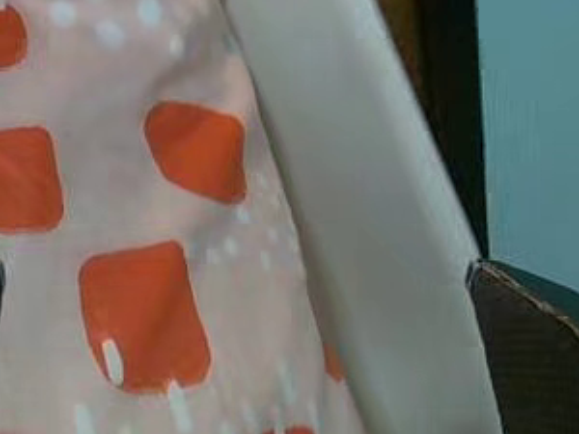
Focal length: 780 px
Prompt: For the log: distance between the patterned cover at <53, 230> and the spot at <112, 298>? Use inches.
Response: 1.3 in

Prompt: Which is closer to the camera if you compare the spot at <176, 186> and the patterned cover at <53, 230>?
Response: the patterned cover at <53, 230>

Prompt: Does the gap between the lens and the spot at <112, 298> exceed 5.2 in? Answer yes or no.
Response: yes

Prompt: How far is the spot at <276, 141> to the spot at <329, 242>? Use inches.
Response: 2.4 in

